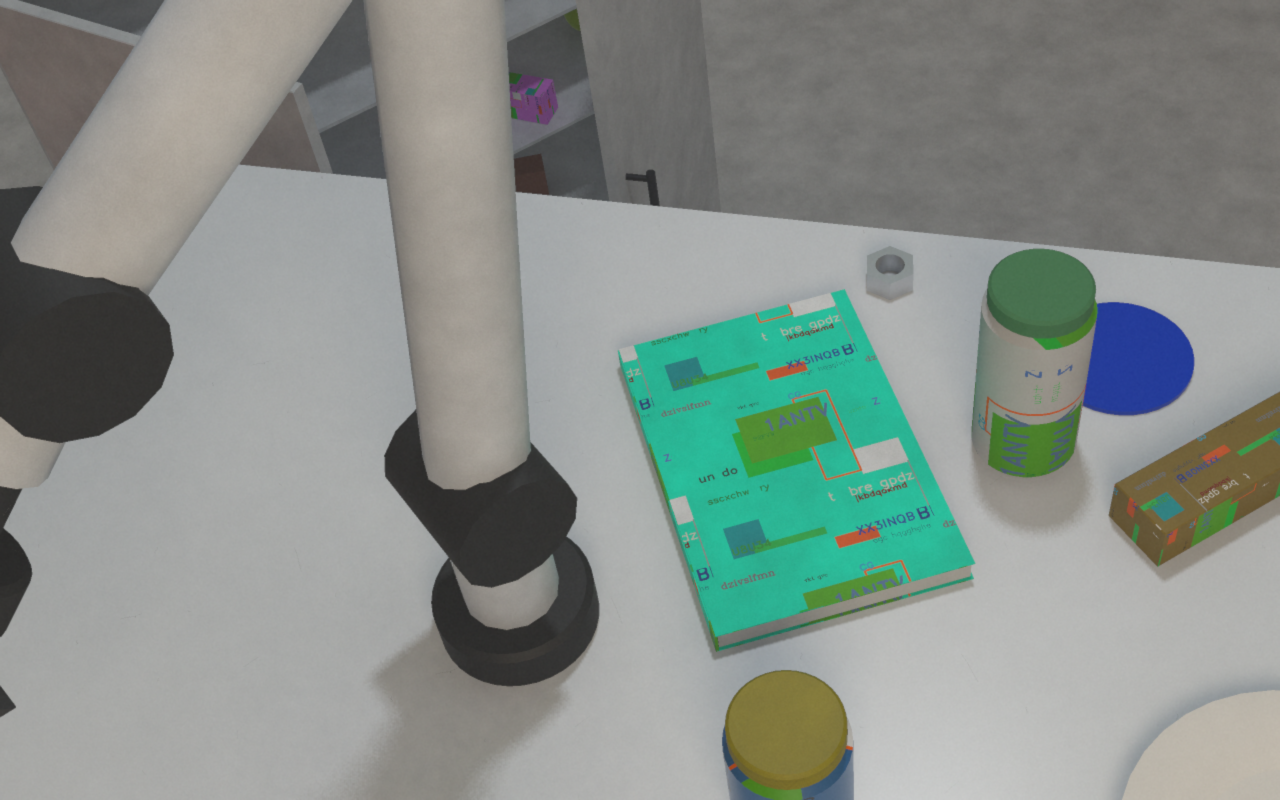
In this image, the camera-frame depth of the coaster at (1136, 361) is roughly 108.3 cm.
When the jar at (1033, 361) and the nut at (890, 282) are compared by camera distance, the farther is the nut.
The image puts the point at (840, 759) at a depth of 83.1 cm.
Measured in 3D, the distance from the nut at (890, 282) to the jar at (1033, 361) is 20.5 cm.
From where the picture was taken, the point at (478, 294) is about 76.7 cm away.
